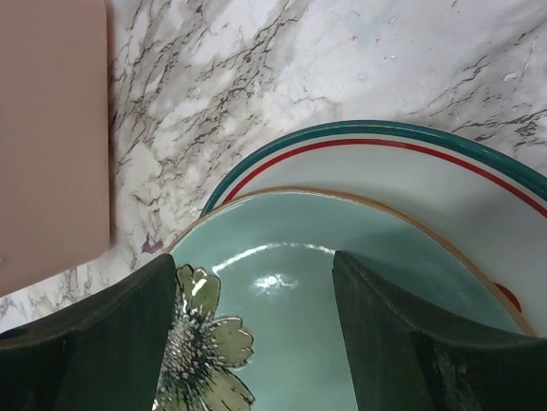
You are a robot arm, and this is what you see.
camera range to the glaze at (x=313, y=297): 163 mm
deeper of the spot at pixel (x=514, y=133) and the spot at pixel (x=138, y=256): the spot at pixel (x=138, y=256)
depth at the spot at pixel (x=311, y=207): 146 mm
